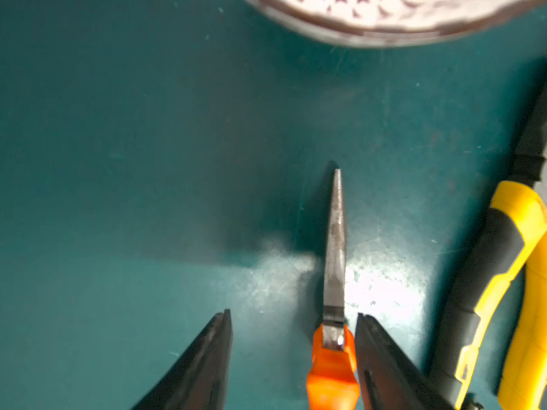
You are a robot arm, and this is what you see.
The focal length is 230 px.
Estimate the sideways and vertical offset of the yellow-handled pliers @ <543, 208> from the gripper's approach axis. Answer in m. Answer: Right 0.100 meters, up 0.043 meters
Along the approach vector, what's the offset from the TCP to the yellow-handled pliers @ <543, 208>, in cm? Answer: 1.8 centimeters
